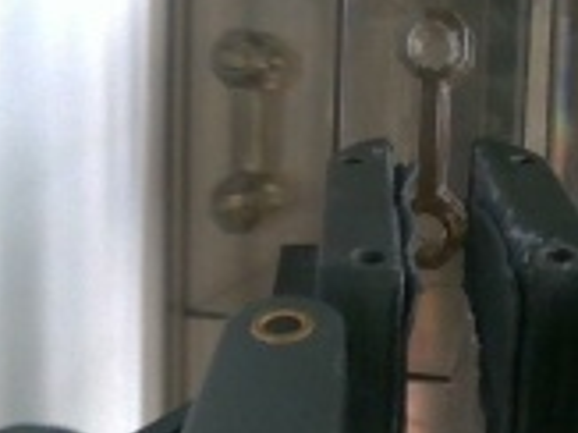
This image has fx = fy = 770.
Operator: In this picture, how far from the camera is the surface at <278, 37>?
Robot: 138 millimeters.
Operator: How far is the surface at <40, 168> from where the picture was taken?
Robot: 113 millimeters.
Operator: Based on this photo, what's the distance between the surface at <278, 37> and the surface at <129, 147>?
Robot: 33 millimeters.
